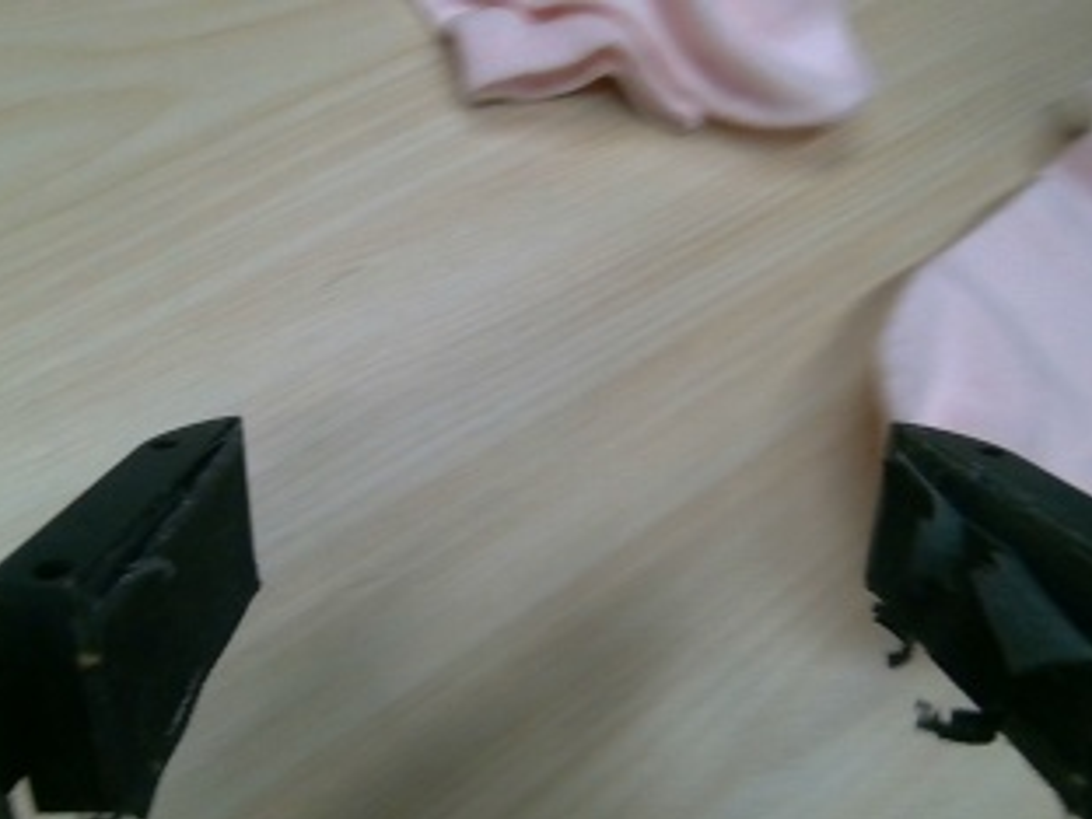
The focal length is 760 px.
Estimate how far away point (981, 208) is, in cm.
18.5
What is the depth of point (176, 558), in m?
0.076
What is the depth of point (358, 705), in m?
0.119
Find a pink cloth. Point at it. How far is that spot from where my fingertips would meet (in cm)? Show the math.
Where the fingertips would meet: pixel (558, 470), depth ≈ 11.4 cm
Pink cloth: pixel (747, 61), depth ≈ 17.1 cm
Forward = object depth − fingertip depth = 17.1 − 11.4 = 5.7 cm
Right of the fingertips ≈ 4.8 cm
Down from the fingertips ≈ -8.9 cm
Total distance = √(forward² + right² + down²) = √(5.7² + 4.8² + (-8.9)²) = 11.6 cm
